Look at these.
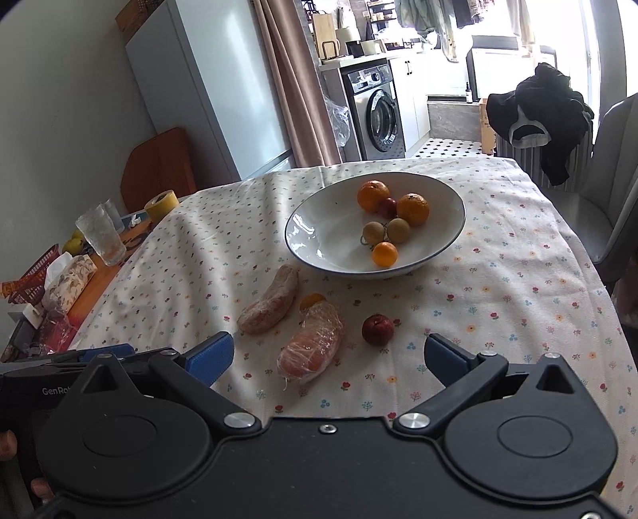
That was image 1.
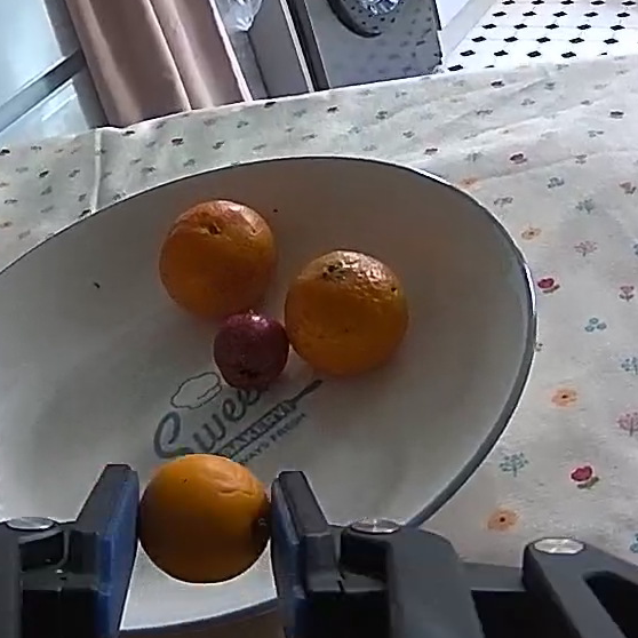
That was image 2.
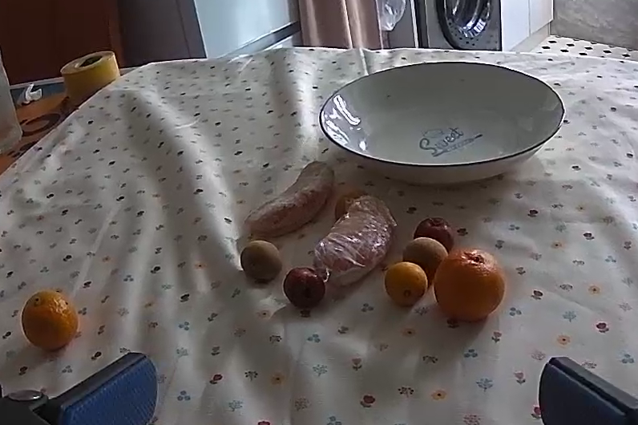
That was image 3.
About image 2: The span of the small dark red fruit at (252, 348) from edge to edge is 1.0 in.
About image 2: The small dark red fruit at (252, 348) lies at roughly 10.7 in from the camera.
